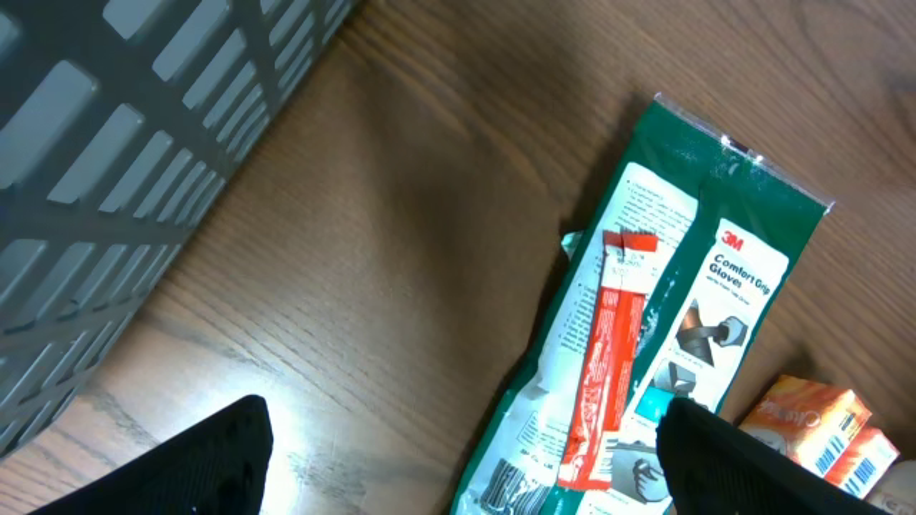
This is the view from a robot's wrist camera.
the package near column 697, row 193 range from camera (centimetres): 27.5
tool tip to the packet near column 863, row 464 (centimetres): 32.7
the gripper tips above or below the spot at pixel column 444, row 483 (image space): above
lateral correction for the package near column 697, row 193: right
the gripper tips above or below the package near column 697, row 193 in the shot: below
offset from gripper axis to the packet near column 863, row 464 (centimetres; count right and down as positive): [24.9, 16.8]
